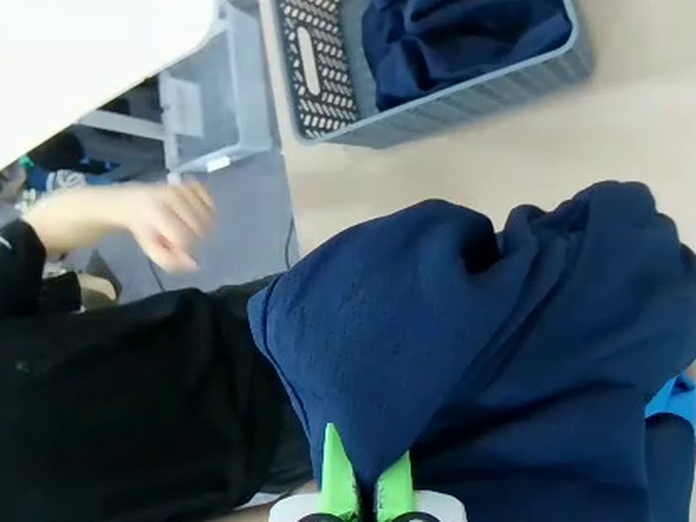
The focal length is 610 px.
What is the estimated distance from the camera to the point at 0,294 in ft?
1.96

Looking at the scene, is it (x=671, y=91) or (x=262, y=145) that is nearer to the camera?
(x=671, y=91)

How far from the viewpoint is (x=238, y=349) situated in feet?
2.58

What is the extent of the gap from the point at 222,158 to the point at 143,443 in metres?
1.42

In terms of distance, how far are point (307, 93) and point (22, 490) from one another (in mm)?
518

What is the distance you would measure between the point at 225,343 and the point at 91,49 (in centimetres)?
68.4

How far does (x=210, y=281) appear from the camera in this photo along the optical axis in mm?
2175

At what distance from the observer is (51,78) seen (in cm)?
115.1

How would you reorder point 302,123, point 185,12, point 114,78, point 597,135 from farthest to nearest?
point 114,78 > point 185,12 > point 302,123 > point 597,135

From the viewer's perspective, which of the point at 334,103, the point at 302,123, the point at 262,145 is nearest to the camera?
the point at 302,123

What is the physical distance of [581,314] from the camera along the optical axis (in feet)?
0.47

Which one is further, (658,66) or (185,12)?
(185,12)

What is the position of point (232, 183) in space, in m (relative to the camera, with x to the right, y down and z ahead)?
(-0.405, -0.270, 2.095)

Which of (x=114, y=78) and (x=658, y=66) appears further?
(x=114, y=78)

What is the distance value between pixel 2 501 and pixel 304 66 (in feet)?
1.85

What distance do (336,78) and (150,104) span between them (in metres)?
1.67

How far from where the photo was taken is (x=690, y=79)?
20.02 inches

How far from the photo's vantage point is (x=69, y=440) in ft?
1.90

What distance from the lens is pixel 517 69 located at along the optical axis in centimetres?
48.9

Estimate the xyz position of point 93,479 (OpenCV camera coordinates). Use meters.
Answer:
(-0.273, 0.233, 0.585)

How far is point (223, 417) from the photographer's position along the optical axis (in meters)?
0.73

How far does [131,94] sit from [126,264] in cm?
71.7

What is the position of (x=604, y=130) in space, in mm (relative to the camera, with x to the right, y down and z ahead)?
(255, -130, 560)
